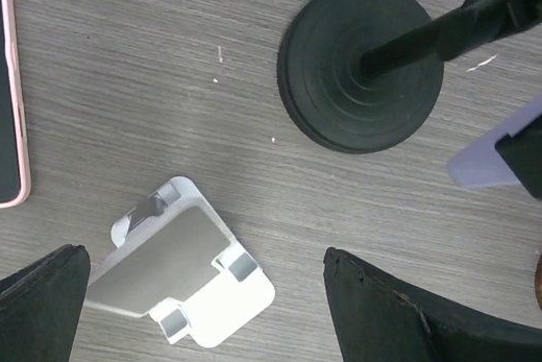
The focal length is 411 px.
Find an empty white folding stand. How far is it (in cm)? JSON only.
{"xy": [183, 290], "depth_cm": 21.8}
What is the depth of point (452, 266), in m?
0.299
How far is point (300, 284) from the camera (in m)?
0.291
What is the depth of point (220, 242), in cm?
20.5
